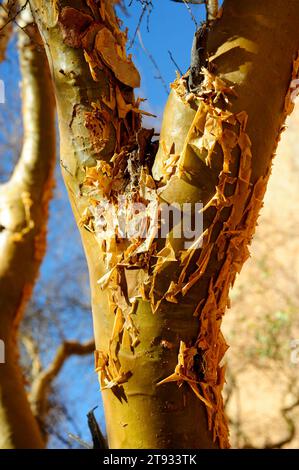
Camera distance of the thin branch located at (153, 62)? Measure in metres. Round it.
I'd say 1.75 metres.
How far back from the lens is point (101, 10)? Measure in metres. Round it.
I'd estimate 1.61 metres.
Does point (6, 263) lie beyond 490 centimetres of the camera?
No
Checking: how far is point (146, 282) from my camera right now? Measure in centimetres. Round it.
That's 147 centimetres.
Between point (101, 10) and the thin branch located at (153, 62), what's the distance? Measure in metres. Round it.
Approximately 0.19 metres.
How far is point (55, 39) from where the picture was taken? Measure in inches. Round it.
The camera is 62 inches from point (55, 39).
